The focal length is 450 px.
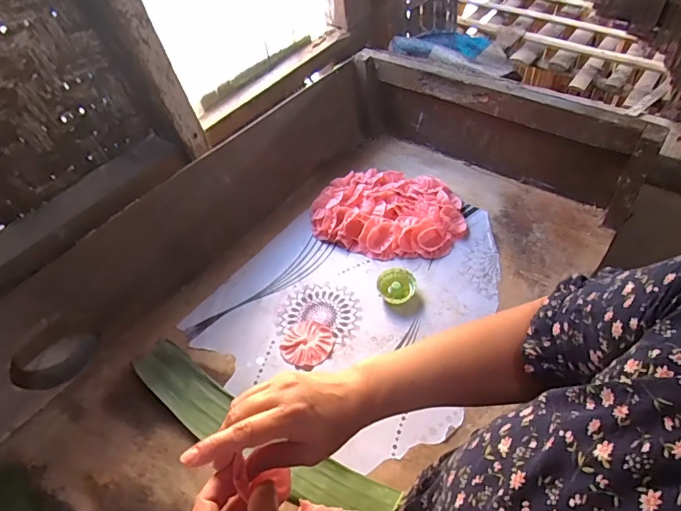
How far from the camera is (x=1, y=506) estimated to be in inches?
23.00

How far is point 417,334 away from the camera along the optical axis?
66.4 centimetres

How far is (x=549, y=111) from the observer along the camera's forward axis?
0.685 meters

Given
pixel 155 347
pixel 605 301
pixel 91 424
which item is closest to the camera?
pixel 605 301

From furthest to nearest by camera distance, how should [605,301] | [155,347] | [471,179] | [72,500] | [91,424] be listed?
[471,179] > [155,347] > [91,424] > [72,500] > [605,301]

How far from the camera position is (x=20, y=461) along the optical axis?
618 millimetres

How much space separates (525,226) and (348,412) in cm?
54.5

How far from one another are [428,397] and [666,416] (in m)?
0.206

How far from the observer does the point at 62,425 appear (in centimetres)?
64.4

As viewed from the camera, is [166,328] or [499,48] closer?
[166,328]

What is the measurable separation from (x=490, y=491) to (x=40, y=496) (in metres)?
0.585

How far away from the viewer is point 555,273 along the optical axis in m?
0.694

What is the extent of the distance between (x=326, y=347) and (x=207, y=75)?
0.929 m

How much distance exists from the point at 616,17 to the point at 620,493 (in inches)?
30.22

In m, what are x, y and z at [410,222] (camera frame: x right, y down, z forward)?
(0.123, -0.057, 0.771)

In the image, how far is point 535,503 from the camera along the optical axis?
0.794ft

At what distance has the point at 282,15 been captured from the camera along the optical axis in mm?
1052

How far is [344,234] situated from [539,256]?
0.328 m

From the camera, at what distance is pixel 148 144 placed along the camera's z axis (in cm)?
77.9

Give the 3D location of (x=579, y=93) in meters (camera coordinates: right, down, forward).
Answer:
(0.456, -0.309, 0.832)

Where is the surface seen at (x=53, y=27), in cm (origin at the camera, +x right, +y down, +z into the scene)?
(-39.0, -31.2, 63.6)

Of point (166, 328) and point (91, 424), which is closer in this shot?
point (91, 424)
